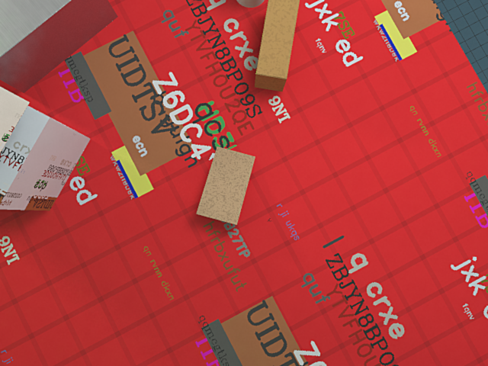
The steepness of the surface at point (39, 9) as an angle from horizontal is 0°.
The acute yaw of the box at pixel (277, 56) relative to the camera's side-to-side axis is 80°.
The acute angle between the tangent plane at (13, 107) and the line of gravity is 29°.
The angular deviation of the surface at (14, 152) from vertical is 90°.
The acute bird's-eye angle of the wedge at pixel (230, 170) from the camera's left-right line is 75°.
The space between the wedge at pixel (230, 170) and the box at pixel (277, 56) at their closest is 0.071 m.
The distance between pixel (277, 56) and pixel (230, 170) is 0.120 m.
